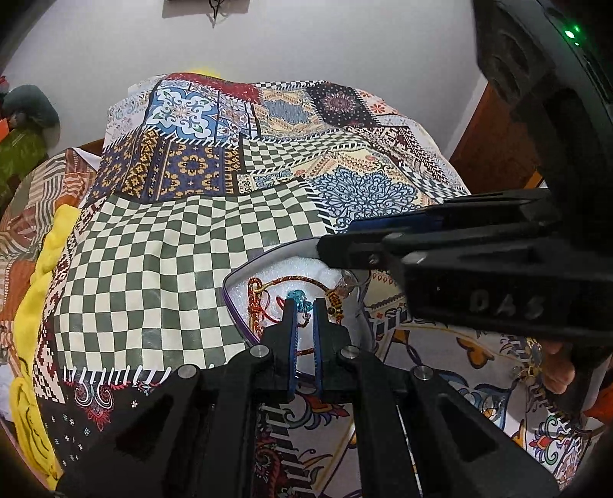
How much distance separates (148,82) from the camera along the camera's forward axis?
319 mm

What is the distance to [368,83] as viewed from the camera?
45.73 inches

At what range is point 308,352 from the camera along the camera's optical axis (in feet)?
0.428

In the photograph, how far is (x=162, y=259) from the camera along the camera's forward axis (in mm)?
162

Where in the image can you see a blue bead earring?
(298,297)

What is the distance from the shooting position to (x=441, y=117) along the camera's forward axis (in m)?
1.502

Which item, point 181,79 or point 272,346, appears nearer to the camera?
point 272,346

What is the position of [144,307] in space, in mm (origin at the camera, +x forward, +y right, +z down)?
(134, -116, 43)

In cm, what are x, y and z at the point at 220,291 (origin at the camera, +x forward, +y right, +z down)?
(16.6, -6.5, 3.3)

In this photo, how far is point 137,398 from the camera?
0.098 meters

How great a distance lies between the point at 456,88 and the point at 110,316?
2.206m

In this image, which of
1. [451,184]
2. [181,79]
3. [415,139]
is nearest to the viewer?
[181,79]

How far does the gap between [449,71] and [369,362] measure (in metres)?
2.013

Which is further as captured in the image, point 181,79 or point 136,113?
point 181,79

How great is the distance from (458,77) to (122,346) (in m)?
2.194

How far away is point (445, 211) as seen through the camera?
11.5 centimetres

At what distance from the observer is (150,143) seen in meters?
0.240

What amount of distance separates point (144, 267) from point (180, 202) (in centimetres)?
10.3
